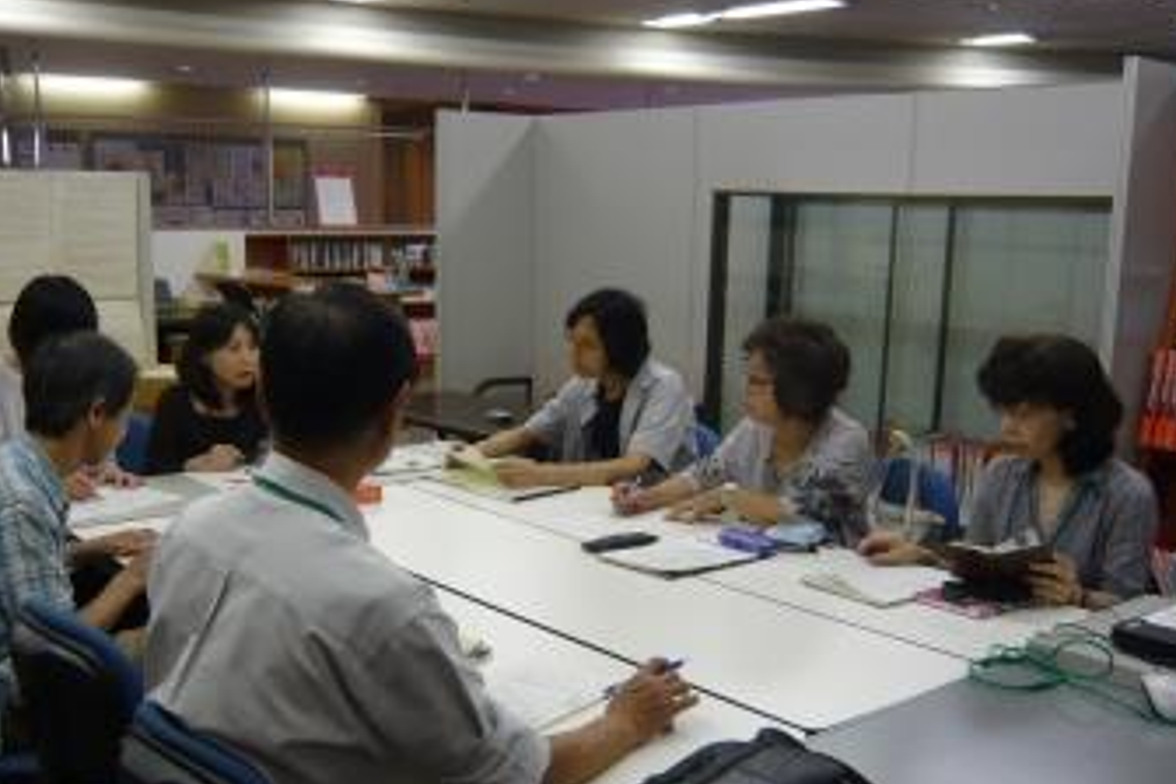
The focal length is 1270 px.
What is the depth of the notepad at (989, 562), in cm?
247.0
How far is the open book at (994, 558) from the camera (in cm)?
247.0
